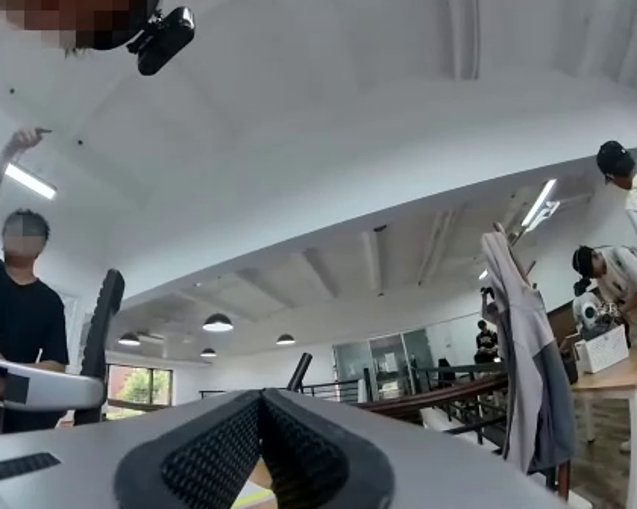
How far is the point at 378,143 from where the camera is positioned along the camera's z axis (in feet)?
5.987

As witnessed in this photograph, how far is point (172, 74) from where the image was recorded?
5.130 feet

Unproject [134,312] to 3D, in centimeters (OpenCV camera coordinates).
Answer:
(-420.0, 132.6, 407.8)

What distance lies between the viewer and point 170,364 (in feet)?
14.751

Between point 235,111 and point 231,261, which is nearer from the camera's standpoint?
point 231,261

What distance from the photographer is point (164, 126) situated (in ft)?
6.325

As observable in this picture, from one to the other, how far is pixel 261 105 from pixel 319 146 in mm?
799

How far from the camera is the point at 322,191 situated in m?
1.755

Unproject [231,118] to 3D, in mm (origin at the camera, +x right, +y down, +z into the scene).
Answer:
(-842, -1449, 2116)

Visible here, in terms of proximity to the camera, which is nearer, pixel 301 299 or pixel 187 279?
pixel 187 279

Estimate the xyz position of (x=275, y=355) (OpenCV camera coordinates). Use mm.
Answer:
(-1010, 2532, 5343)

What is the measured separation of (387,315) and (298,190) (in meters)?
4.537

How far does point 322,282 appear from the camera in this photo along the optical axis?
4.879 meters

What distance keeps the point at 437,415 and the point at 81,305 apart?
5.428 metres

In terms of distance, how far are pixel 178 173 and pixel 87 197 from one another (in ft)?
4.530

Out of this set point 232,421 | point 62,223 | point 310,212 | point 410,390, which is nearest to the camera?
point 232,421

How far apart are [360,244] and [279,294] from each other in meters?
2.132

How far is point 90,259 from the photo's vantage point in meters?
2.285

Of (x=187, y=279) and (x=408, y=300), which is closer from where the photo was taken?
(x=187, y=279)

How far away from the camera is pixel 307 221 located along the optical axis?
167.3 cm

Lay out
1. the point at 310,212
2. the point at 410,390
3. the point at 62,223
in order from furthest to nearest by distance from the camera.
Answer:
the point at 410,390 → the point at 62,223 → the point at 310,212

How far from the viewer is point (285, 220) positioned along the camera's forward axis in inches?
68.23

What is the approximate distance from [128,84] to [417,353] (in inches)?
268.83
